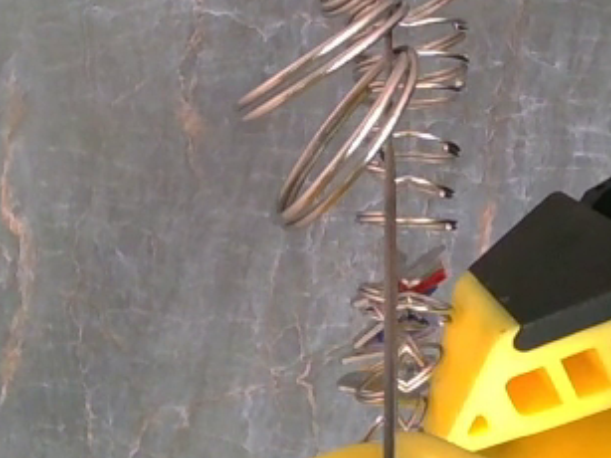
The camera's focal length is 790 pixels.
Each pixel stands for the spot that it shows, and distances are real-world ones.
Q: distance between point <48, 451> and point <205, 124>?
19.8 centimetres
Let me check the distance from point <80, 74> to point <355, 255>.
18.3 centimetres
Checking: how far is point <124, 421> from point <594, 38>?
32.5 centimetres
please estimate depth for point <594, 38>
39.7 centimetres
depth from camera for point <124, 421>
44.0 centimetres
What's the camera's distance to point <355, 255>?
41.9 centimetres
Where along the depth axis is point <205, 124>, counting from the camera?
43.1 centimetres
